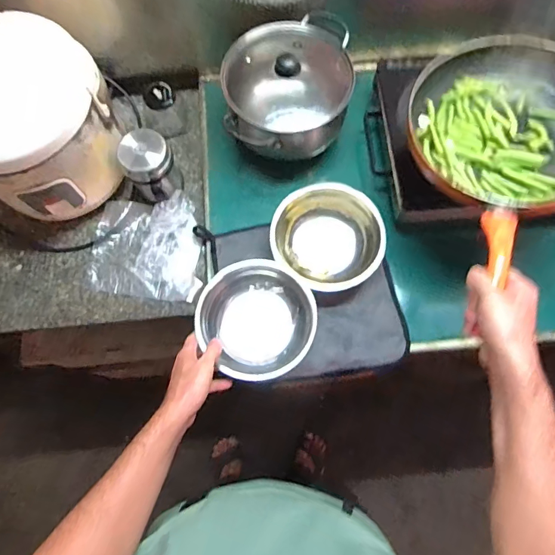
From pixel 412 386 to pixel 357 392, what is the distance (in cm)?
18.1

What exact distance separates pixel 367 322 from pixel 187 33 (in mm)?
652

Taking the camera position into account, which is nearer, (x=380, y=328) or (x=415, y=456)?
(x=380, y=328)

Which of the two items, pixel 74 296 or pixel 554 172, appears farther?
pixel 74 296

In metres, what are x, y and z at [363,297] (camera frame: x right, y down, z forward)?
(0.147, 0.034, 0.744)

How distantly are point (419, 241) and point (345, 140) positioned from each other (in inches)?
9.78

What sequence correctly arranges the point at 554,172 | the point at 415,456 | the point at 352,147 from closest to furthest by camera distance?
1. the point at 554,172
2. the point at 352,147
3. the point at 415,456

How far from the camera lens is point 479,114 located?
2.169 feet

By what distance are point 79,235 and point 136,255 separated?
0.131 metres

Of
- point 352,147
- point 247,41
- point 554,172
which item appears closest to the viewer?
point 554,172

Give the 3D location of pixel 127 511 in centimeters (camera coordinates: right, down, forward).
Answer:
(-16.7, 26.1, 48.8)

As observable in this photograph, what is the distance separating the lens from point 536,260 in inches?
43.06

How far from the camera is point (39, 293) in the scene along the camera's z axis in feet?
2.614

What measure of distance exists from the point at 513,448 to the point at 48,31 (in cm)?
83.5

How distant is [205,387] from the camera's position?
591 mm

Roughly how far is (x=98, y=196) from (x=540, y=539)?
0.783 m

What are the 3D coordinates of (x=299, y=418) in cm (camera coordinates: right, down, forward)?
(7.7, 48.3, 150.4)

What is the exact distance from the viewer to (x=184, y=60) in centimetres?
89.2

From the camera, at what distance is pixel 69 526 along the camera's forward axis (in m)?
0.455

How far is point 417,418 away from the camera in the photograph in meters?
1.409

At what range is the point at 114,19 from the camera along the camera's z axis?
0.799 m

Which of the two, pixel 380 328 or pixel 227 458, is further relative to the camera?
pixel 227 458

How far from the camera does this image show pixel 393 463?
1.431 m
